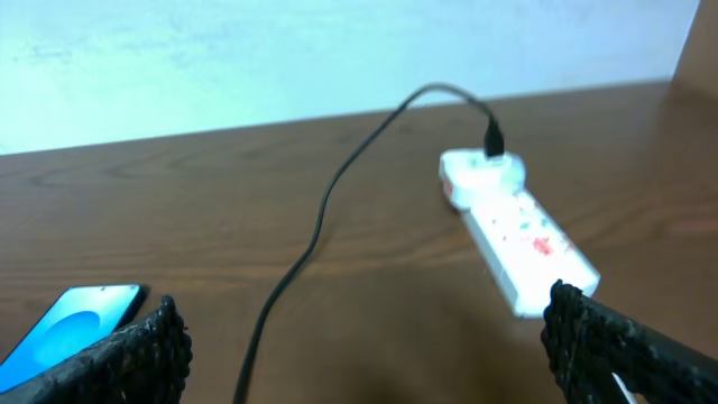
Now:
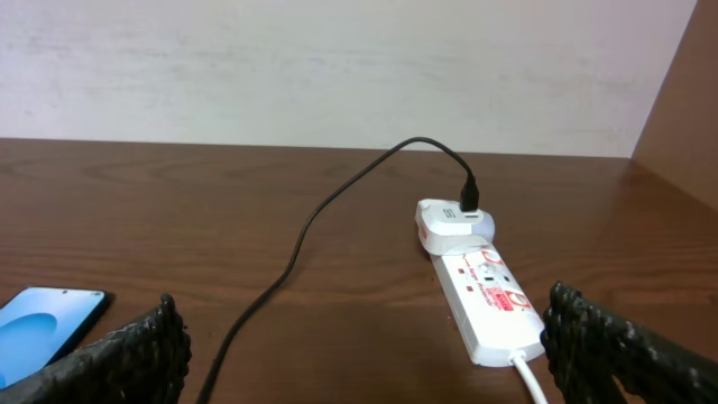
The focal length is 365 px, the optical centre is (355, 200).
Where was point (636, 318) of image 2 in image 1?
[694, 248]
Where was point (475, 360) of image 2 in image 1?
[516, 313]
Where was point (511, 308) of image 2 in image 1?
[552, 252]
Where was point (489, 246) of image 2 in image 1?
[522, 191]
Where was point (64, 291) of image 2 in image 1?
[102, 288]
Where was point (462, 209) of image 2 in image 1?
[487, 156]
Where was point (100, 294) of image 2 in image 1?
[135, 287]
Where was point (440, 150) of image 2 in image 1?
[457, 99]
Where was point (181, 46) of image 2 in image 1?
[177, 32]
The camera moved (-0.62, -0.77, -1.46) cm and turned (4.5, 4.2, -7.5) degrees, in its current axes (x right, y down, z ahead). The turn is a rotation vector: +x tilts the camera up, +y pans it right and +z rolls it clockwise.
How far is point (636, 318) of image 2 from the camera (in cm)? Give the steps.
Same point in image 1: (694, 248)
Lens distortion: small
With the camera's turn undone = (694, 248) rotated by (-4.5, -4.2, 7.5) degrees = (642, 314)
Parallax in x = 642 - 636 = 6 px, too small to triangulate
Estimated depth ≈ 32.9 cm
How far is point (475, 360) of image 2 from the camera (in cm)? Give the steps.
Same point in image 1: (516, 313)
Lens distortion: small
With the camera's turn undone = (516, 313) rotated by (-4.5, -4.2, 7.5) degrees = (471, 360)
Parallax in x = 471 - 475 = -4 px, too small to triangulate
Estimated depth ≈ 27.6 cm
